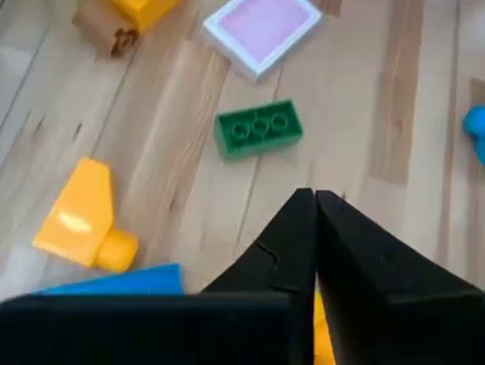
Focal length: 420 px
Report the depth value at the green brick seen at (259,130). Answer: 33.2 cm
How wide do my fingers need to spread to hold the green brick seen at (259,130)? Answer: 3.6 cm
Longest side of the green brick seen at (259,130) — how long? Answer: 6.9 cm
